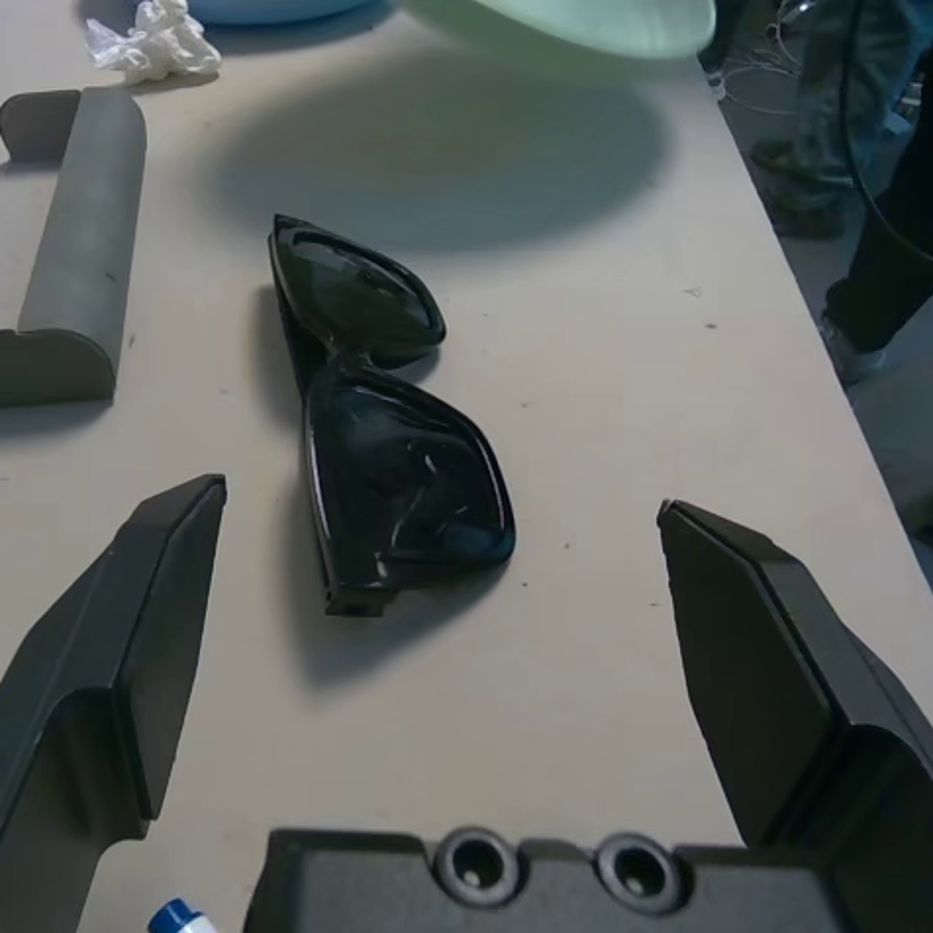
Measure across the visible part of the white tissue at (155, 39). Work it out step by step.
Actual size ≈ 6.1 cm
Edges: (89, 48), (202, 34)
Size in the image = √((202 - 89)² + (48 - 34)²) = 114 px
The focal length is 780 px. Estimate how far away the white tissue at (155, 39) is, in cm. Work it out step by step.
Distance from the camera = focal length × actual size / size in the image = 780 × 6.1 / 114 = 41.7 cm
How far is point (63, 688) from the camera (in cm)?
7.7
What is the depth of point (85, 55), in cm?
42.6
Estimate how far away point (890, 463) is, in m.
0.433
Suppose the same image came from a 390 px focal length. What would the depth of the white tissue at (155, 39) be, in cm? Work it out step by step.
Distance from the camera = focal length × actual size / size in the image = 390 × 6.1 / 114 = 20.9 cm
